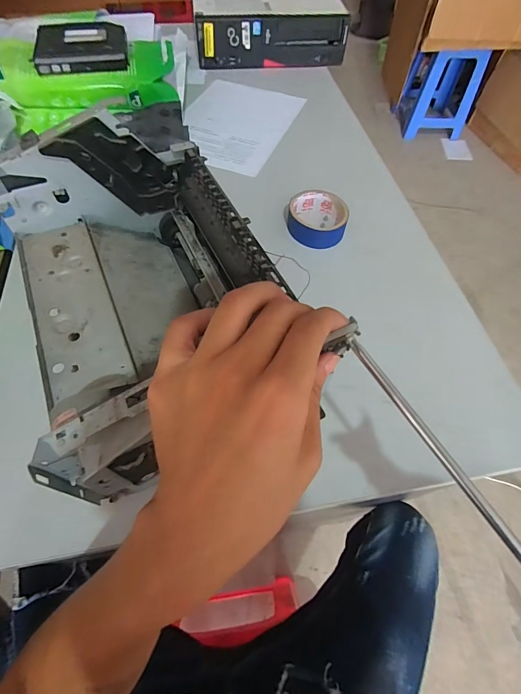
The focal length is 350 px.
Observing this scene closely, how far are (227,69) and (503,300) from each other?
1.356m

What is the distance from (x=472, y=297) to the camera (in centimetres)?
147.9

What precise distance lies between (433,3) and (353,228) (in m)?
1.961

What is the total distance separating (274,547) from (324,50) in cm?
126.4

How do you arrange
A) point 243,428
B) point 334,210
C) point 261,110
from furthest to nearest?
point 261,110, point 334,210, point 243,428

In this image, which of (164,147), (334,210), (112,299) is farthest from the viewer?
(334,210)

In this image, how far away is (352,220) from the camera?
524 mm

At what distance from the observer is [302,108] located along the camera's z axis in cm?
70.5

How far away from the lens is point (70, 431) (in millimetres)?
190

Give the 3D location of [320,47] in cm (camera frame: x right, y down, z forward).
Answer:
(13.9, -69.5, 80.5)

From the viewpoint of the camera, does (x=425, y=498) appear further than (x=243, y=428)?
Yes

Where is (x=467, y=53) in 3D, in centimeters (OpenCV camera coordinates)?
(115.0, -162.8, 193.1)

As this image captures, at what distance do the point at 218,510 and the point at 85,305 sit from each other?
26.5 cm

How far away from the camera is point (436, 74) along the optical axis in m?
2.022

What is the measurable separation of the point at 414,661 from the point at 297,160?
0.753 metres

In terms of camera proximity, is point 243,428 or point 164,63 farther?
point 164,63

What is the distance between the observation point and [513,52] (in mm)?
1977

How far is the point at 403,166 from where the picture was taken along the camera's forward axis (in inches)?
79.66

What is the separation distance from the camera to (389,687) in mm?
411

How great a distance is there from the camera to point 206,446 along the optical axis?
0.504 feet

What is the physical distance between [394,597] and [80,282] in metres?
0.567

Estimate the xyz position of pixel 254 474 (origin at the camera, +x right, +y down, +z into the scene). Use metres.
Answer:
(-0.002, 0.054, 0.147)
